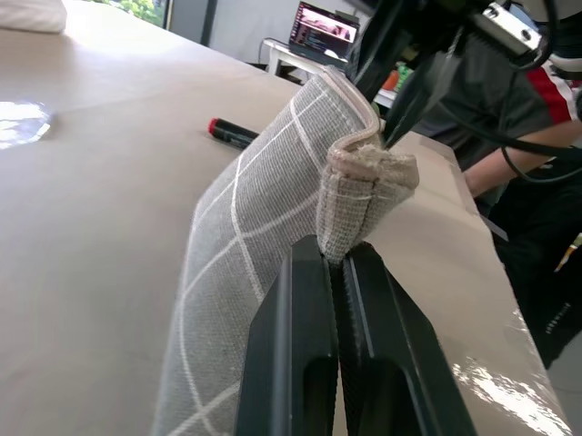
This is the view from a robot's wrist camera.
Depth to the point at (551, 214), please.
86.1cm
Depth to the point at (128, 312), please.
14.3cm
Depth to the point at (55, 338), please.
12.6cm
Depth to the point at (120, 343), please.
13.1cm
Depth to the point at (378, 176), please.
7.3cm
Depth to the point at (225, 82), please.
50.8cm
